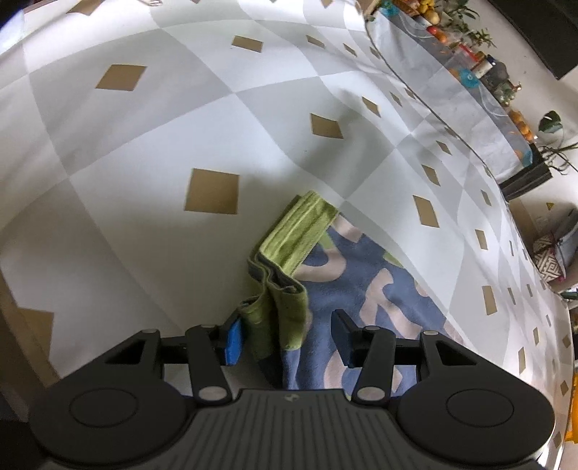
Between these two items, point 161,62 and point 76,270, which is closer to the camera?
point 76,270

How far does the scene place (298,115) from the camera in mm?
300

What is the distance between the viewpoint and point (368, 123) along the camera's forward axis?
1.178ft

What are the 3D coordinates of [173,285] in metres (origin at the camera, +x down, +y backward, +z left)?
(0.022, -0.167, 0.078)

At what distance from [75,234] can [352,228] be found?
0.222 meters

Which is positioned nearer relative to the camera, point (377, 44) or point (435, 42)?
point (435, 42)

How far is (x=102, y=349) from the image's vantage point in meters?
0.128

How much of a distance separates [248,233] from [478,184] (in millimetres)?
632

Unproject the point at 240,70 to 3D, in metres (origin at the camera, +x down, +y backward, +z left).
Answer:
(-0.216, -0.266, 0.061)

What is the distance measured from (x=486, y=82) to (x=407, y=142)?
1408mm

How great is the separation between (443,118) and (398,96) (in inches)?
37.67

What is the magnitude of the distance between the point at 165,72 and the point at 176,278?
22.3 centimetres

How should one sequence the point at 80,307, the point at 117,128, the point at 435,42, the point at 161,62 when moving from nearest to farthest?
1. the point at 80,307
2. the point at 117,128
3. the point at 161,62
4. the point at 435,42

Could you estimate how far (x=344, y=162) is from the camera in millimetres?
290

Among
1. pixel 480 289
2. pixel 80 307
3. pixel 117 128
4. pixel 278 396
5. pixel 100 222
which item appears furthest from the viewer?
pixel 480 289

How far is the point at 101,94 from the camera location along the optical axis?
178mm

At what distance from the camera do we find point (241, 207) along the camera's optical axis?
0.217 meters

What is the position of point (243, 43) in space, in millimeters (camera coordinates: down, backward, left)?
(-287, -288, 66)

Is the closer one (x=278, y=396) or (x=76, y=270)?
(x=278, y=396)

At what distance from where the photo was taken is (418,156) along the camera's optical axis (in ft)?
1.491

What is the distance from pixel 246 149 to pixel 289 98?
0.120 metres

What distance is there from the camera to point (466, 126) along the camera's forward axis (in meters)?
1.174

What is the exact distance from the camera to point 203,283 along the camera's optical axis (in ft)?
0.577
